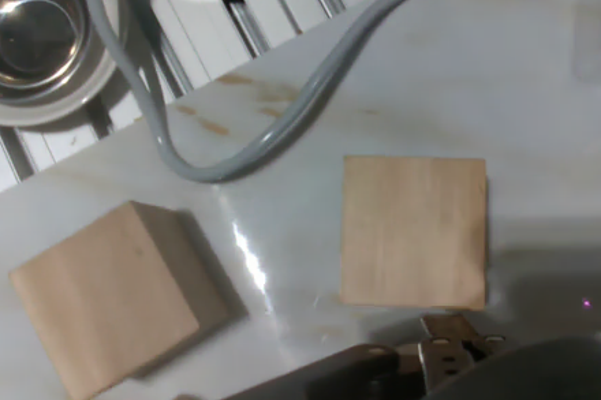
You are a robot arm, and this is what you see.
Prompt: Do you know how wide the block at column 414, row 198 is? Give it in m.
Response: Looks like 0.058m.

